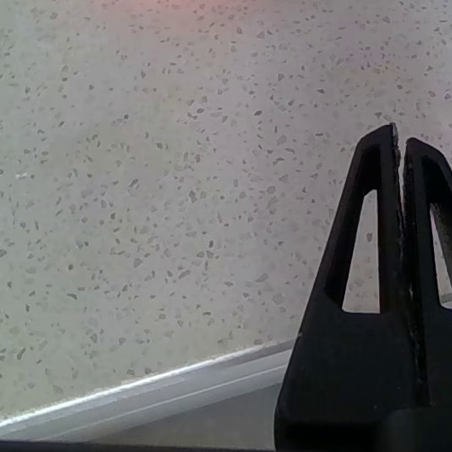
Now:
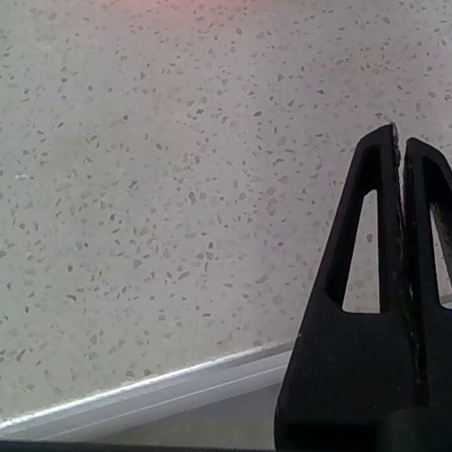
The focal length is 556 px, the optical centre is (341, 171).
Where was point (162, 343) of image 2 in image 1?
[163, 341]
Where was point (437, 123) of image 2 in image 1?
[436, 122]
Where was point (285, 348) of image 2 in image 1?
[286, 346]
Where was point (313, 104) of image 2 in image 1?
[313, 103]
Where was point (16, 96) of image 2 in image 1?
[17, 95]
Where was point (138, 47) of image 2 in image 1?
[139, 46]
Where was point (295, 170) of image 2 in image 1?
[295, 169]
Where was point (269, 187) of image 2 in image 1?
[269, 186]
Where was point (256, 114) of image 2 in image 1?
[257, 113]
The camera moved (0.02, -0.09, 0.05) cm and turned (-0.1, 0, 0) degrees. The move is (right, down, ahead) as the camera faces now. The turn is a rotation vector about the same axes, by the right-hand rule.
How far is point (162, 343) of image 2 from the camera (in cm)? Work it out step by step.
Same point in image 1: (163, 341)
Lens distortion: small
With the camera's turn undone = (163, 341) rotated by (0.1, 0, 0) degrees = (163, 340)
Disparity in y = 340 - 343 = -3 px, too small to triangulate
Estimated depth ≈ 24.8 cm
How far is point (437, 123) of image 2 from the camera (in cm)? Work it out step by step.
Same point in image 1: (436, 122)
Lens distortion: small
With the camera's turn undone = (436, 122) rotated by (0.1, 0, 0) degrees = (436, 121)
Disparity in y = 121 - 123 = -2 px, too small to triangulate
Estimated depth ≈ 28.5 cm
